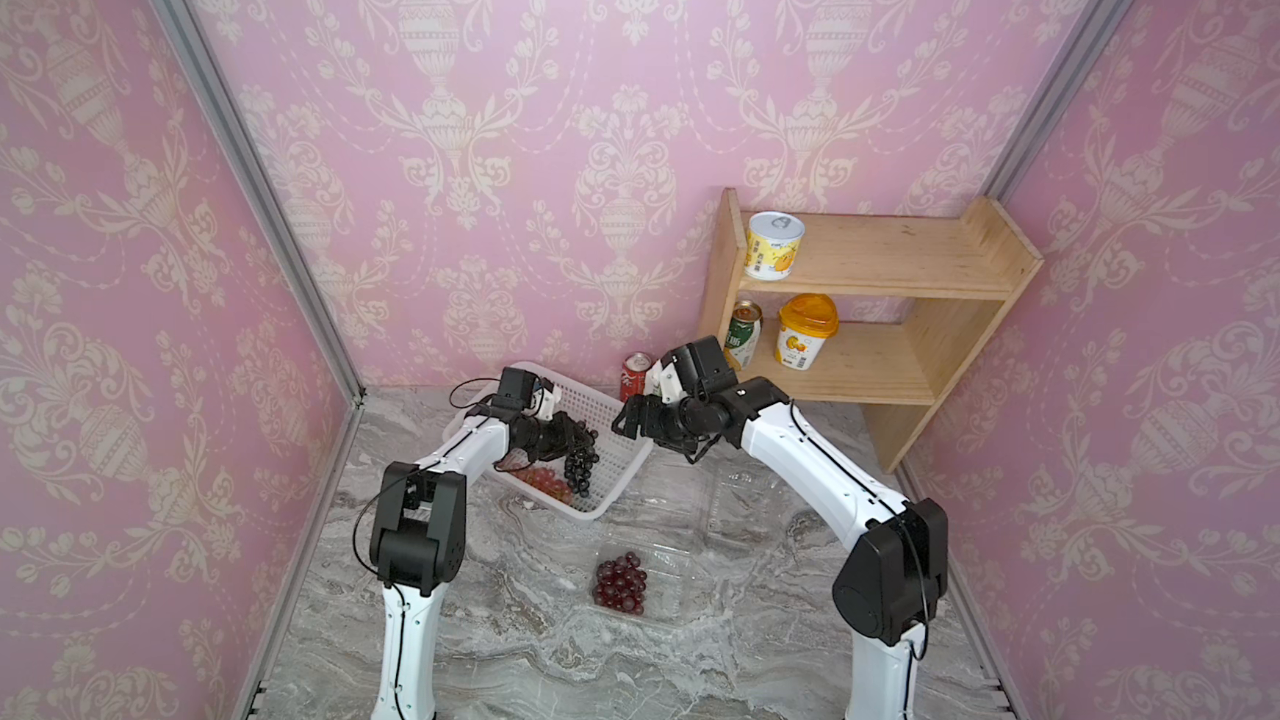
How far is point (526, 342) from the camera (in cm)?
116.4
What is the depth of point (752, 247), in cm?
75.0
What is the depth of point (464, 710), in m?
0.81
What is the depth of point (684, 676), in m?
0.84
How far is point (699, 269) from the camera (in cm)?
100.6
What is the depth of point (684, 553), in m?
0.92
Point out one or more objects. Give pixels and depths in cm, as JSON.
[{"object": "yellow can white lid", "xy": [773, 240], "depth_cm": 72.8}, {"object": "yellow lidded cup", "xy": [806, 320], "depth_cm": 89.6}]
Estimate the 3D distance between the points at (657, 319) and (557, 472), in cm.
37.6
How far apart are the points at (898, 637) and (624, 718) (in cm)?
42.6
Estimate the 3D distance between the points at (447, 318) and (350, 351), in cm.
24.8
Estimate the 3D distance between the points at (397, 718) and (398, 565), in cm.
19.2
